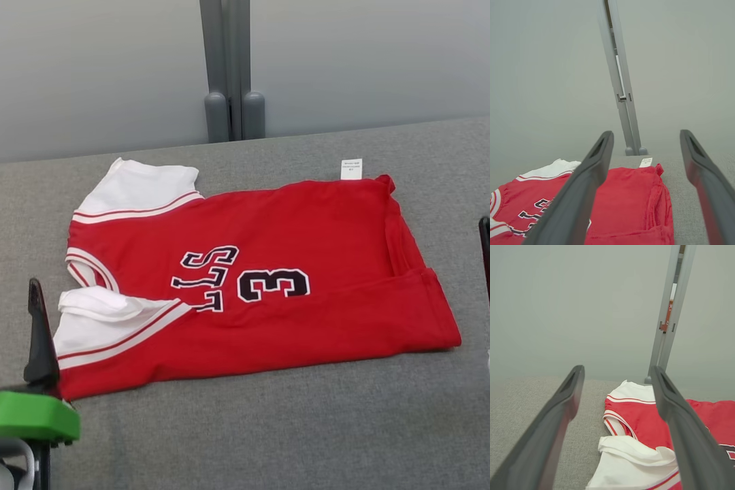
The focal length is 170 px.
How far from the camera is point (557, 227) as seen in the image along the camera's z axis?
5.8 cm

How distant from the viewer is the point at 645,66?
25.96 inches

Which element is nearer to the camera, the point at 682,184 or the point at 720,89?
the point at 682,184

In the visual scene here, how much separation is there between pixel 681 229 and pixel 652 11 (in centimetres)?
66.5

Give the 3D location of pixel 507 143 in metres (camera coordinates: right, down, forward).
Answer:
(-0.597, 0.120, 1.059)

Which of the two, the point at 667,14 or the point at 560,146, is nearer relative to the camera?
the point at 667,14

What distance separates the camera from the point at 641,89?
0.699 meters

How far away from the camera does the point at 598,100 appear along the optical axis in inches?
30.95

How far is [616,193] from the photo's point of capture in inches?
13.65

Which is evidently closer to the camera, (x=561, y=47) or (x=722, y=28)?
(x=722, y=28)

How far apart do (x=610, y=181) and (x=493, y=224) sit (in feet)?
0.733

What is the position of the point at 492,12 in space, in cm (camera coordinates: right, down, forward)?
(-52.7, -48.6, 79.7)

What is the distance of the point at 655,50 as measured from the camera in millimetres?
628

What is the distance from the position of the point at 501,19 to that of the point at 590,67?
454mm

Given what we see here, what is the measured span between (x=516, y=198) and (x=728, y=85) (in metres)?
0.753

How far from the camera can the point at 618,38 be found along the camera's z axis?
659 millimetres

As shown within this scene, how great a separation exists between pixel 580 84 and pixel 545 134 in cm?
35.6

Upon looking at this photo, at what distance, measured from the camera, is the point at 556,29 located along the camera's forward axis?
0.732 metres

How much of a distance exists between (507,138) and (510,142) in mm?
28

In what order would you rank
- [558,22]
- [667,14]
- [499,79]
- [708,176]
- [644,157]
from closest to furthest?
[708,176]
[644,157]
[667,14]
[558,22]
[499,79]

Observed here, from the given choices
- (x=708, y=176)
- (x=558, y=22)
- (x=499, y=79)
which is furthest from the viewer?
(x=499, y=79)

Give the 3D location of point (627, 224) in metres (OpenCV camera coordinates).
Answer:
(0.025, 0.168, 0.275)

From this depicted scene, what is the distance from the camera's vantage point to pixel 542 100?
880 mm
